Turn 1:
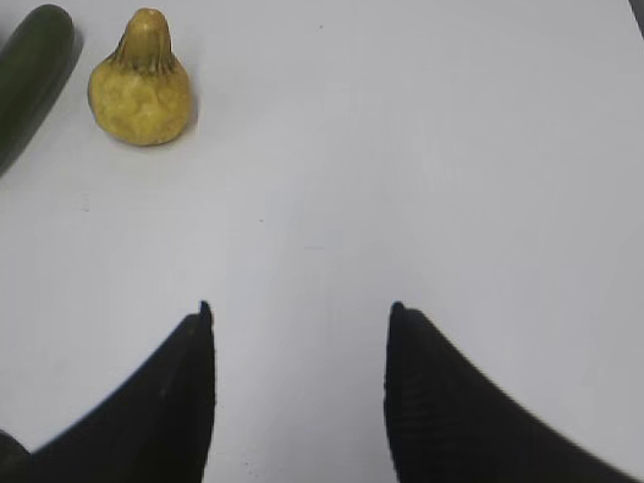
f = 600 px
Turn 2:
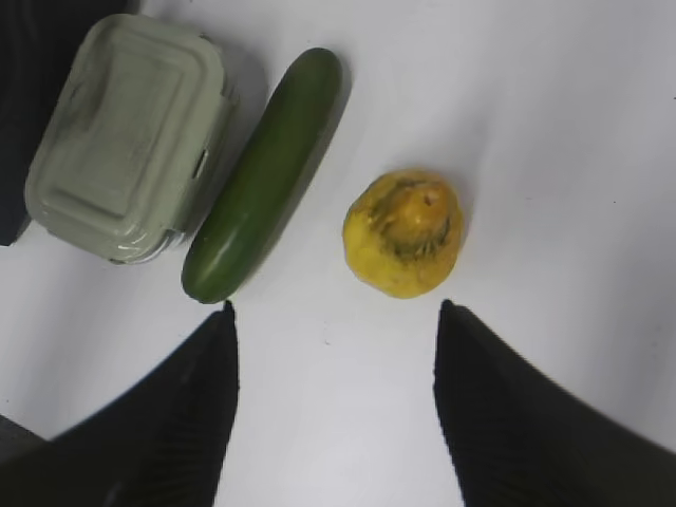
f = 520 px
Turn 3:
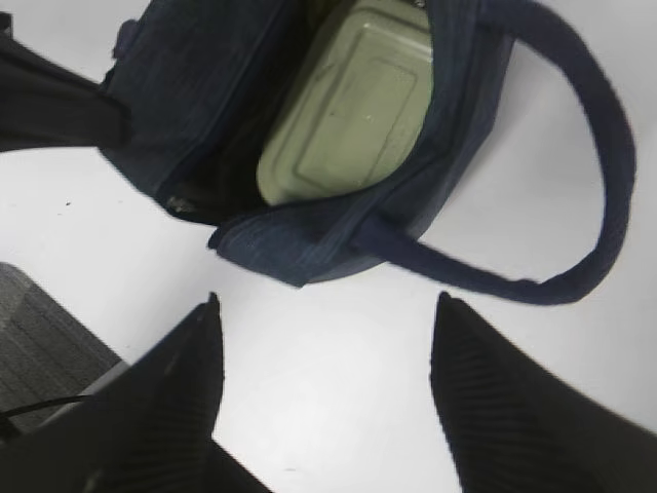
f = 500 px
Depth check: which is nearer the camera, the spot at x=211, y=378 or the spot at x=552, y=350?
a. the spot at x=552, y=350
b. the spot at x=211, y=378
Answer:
b
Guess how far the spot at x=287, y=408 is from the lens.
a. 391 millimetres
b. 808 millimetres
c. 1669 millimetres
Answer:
a
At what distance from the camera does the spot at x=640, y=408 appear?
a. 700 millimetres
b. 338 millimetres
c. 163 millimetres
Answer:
b
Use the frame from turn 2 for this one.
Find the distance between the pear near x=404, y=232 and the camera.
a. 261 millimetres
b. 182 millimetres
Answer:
a
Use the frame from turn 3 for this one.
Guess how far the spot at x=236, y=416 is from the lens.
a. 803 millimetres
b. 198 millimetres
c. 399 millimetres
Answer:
c
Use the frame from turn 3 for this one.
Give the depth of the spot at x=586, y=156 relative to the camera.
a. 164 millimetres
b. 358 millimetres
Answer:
b
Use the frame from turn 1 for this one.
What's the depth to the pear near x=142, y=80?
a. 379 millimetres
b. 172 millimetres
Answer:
a
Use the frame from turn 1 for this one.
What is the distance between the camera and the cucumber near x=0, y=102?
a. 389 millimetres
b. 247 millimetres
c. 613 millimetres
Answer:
a
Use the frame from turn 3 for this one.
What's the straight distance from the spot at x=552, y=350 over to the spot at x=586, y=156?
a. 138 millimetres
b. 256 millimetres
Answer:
a
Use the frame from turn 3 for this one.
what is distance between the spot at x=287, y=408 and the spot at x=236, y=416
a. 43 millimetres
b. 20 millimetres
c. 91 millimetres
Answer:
a
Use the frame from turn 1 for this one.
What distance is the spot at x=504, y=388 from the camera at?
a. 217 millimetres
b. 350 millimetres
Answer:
b
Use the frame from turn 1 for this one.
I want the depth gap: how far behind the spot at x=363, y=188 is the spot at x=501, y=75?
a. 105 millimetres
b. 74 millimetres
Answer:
b
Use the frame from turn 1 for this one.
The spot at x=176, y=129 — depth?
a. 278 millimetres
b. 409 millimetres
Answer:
b
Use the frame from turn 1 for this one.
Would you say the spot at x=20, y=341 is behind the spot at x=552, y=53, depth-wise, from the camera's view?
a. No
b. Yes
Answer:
a
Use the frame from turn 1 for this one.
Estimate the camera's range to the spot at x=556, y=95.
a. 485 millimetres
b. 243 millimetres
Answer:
a
